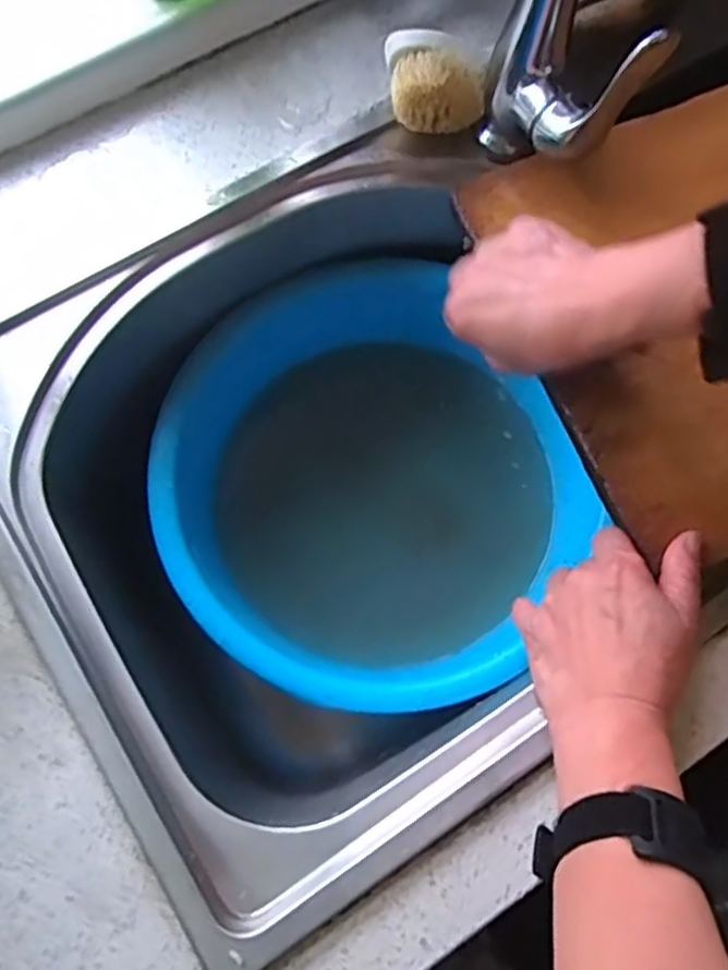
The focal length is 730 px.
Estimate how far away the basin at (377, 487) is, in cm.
56.2
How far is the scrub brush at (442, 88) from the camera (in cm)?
50.4
